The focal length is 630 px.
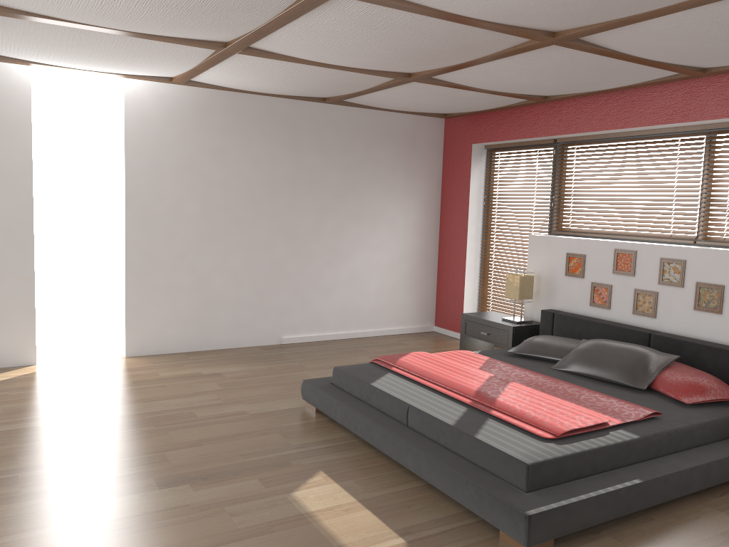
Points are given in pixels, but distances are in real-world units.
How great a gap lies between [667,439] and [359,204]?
13.3 feet

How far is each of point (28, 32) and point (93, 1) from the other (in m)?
1.04

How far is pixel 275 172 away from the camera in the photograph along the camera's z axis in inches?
241

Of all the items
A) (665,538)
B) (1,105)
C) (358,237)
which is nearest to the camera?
(665,538)

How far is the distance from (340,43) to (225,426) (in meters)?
2.42

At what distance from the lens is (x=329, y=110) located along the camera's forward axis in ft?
20.8

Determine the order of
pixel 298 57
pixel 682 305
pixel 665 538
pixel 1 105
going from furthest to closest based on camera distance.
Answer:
pixel 1 105
pixel 682 305
pixel 298 57
pixel 665 538

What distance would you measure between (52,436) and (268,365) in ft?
6.80

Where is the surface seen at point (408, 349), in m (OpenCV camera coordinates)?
(0.45, 0.76, 6.32)

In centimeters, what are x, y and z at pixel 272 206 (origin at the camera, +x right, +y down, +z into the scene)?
(-90, -65, 614)

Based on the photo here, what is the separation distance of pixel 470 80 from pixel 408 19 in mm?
1529

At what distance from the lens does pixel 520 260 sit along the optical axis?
20.9 ft

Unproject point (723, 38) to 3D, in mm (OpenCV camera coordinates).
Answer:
(1836, -1199, 3227)

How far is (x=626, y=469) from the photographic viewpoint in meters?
3.05

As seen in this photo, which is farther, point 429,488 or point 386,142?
point 386,142

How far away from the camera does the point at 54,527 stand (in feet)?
8.83

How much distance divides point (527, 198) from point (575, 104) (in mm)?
1073

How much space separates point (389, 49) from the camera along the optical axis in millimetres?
3677

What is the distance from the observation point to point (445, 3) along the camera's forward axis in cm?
293

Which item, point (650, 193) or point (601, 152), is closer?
point (650, 193)

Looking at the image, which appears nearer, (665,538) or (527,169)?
(665,538)

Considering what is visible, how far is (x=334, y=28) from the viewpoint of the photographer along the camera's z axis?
3392 mm

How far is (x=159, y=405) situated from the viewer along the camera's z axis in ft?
14.2
